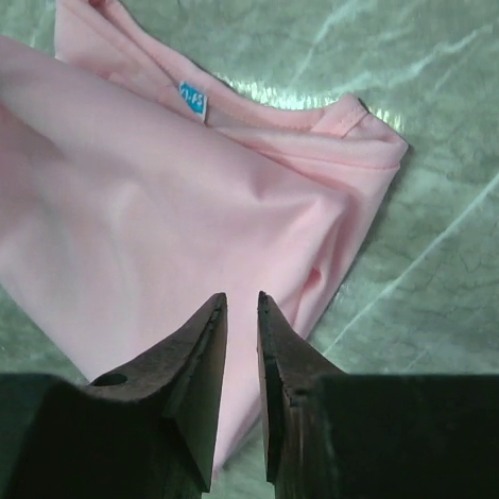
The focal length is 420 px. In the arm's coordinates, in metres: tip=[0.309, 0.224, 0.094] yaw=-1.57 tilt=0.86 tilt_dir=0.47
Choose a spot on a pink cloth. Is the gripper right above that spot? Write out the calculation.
Pink cloth: pixel (125, 207)
Where the gripper would land: (306, 275)
Gap right in the image ≈ -0.109 m
Gap up in the image ≈ 0.032 m
Image right, in the arm's axes = (cos(yaw), sin(yaw)) = (cos(-1.57), sin(-1.57)) = (0.001, -1.000)
Image up, in the arm's axes = (-sin(yaw), cos(yaw)) = (1.000, 0.001)
Move = gap right × image right + gap up × image up = -0.109 × (0.001, -1.000) + 0.032 × (1.000, 0.001) = (0.032, 0.109) m
Target = tip + move = (0.309, 0.224) + (0.032, 0.109) = (0.341, 0.333) m
Distance to move = √(0.032² + 0.109²) = 0.114 m
Lined up (within 0.02 m)? 0.114 ≥ 0.02, so no
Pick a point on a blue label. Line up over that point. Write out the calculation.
Blue label: pixel (196, 100)
Where the gripper would land: (306, 275)
Gap right in the image ≈ -0.070 m
Gap up in the image ≈ 0.092 m
Image right, in the arm's axes = (cos(yaw), sin(yaw)) = (cos(-1.57), sin(-1.57)) = (0.001, -1.000)
Image up, in the arm's axes = (-sin(yaw), cos(yaw)) = (1.000, 0.001)
Move = gap right × image right + gap up × image up = -0.070 × (0.001, -1.000) + 0.092 × (1.000, 0.001) = (0.092, 0.070) m
Target = tip + move = (0.309, 0.224) + (0.092, 0.070) = (0.401, 0.294) m
Distance to move = √(0.092² + 0.070²) = 0.116 m
Lined up before the move (within 0.02 m)? 0.116 ≥ 0.02, so no
